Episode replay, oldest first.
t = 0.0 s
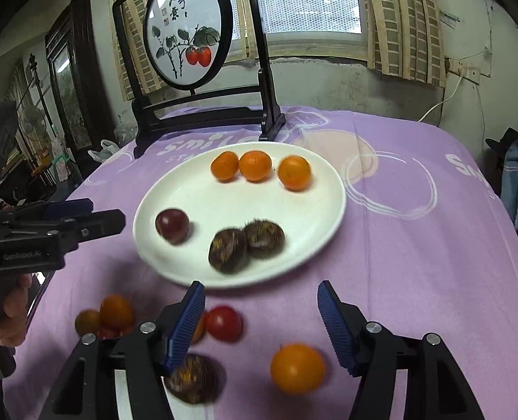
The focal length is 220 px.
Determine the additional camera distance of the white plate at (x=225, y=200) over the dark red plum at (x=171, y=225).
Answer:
My estimate is 0.068 m.
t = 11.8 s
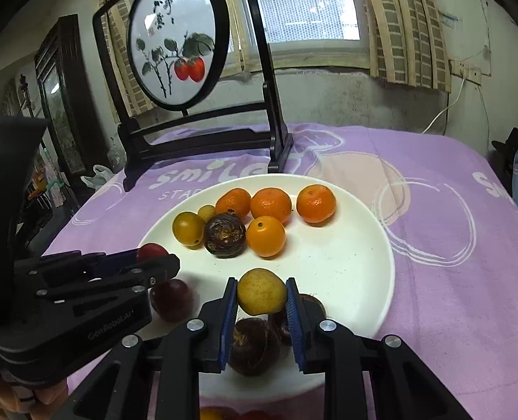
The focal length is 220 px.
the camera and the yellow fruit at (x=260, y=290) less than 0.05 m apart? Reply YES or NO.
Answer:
NO
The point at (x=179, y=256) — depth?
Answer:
Roughly 0.235 m.
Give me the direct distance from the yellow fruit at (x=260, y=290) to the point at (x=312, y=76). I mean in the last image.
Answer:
Close to 0.943 m.
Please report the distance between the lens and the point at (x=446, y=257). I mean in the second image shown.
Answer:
Somewhere near 0.158 m.
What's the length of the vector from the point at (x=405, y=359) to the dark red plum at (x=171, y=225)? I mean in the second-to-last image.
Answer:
The distance is about 0.226 m.
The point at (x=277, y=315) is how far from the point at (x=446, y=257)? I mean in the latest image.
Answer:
Looks like 0.185 m.
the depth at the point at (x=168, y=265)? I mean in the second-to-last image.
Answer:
I'd estimate 0.201 m.
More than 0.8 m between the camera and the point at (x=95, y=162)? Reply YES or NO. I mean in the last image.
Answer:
YES
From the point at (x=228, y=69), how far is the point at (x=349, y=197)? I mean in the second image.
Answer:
About 0.913 m apart.
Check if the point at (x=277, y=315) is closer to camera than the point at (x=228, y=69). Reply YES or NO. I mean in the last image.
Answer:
YES
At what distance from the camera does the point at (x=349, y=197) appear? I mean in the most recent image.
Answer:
Close to 0.222 m.
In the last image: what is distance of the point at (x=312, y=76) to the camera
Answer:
0.783 m.
